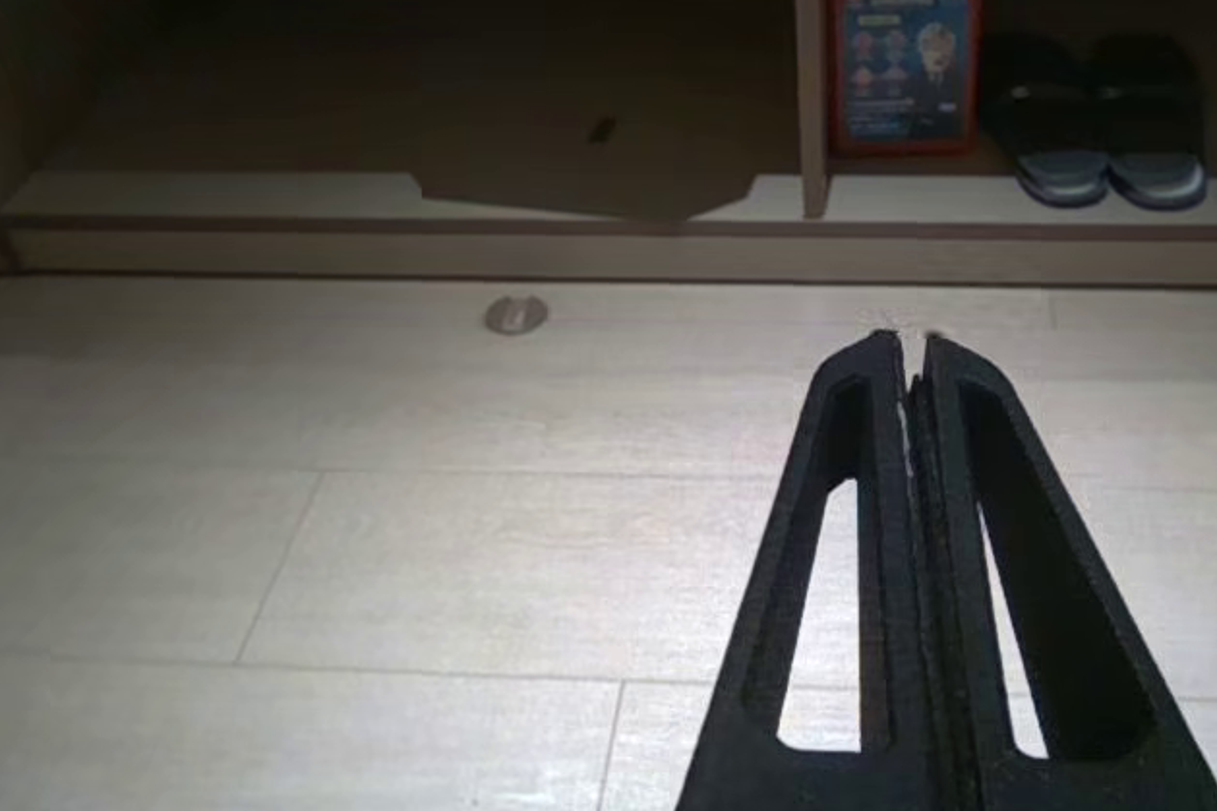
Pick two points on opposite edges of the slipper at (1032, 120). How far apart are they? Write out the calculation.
Actual span ≈ 10.6 cm
Endpoints: (985, 129), (1095, 110)
Span in pixels = √((1095 − 985)² + (129 − 110)²) = 112 px
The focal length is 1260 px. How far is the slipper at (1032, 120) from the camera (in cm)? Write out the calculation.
Depth = focal length × actual span ÷ span in pixels = 1260 × 10.6 ÷ 112 = 119.2 cm
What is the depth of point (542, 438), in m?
1.054
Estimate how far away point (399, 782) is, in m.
0.833
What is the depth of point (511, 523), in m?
0.990
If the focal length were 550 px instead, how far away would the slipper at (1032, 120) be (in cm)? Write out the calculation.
Depth = focal length × actual span ÷ span in pixels = 550 × 10.6 ÷ 112 = 52.1 cm
